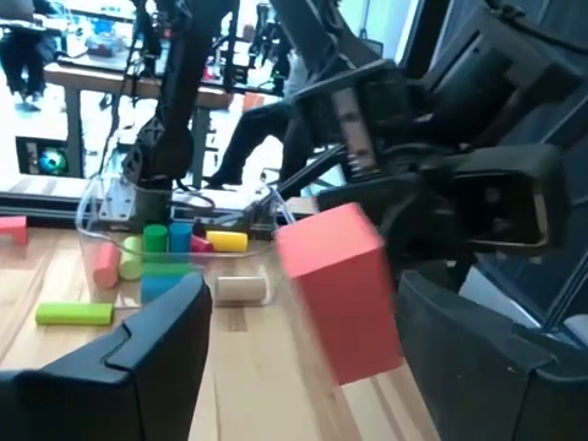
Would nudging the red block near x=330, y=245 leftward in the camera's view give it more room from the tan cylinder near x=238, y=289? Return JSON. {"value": "no"}
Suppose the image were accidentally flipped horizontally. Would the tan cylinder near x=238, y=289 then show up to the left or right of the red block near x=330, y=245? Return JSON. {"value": "right"}
